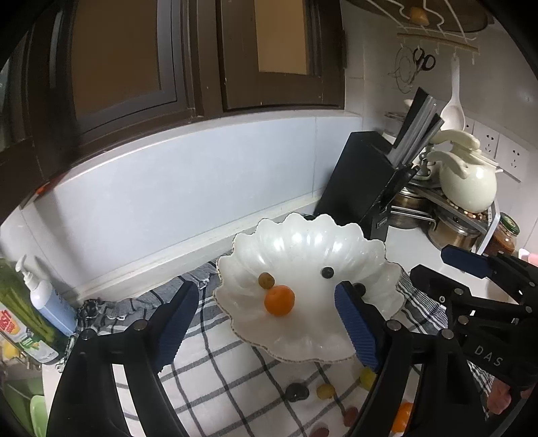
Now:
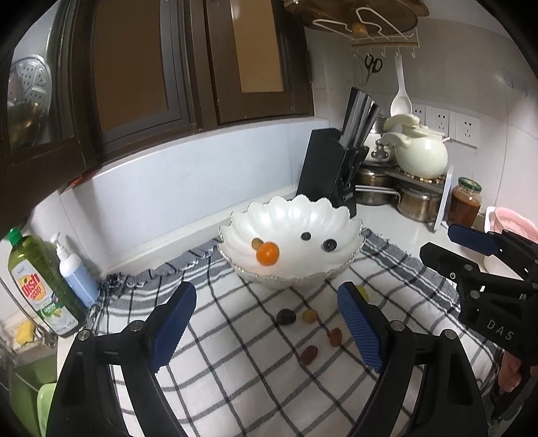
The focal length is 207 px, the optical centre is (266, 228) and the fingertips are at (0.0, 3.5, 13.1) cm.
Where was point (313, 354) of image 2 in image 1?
[323, 435]
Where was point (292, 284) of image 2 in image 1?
[308, 357]
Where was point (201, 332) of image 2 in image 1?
[193, 396]
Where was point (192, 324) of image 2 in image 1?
[183, 383]
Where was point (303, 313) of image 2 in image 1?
[318, 387]
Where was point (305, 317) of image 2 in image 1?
[320, 393]
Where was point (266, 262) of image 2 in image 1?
[276, 311]
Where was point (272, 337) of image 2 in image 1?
[278, 412]
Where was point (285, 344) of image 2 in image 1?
[293, 422]
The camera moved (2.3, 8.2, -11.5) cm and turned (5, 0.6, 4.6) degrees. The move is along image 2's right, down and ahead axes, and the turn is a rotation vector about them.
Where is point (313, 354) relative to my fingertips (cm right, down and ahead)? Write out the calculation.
Same point in image 1: (323, 435)
Lens distortion: too large to triangulate
Depth ~ 23.5 cm
Right of the camera ~ 6.2 cm
Down from the camera ~ 16.8 cm
Offset = (right, down, depth) - fingertips = (6.2, 16.8, 23.5) - (0.0, 3.5, 13.1) = (6.2, 13.3, 10.4) cm
Between the fingers? no
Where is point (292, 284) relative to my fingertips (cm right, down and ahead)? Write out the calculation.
Same point in image 1: (308, 357)
Lens distortion: too large to triangulate
Depth ~ 30.2 cm
Right of the camera ~ 3.9 cm
Down from the camera ~ 8.3 cm
Offset = (right, down, depth) - fingertips = (3.9, 8.3, 30.2) - (0.0, 3.5, 13.1) = (3.9, 4.8, 17.1) cm
Between the fingers? no
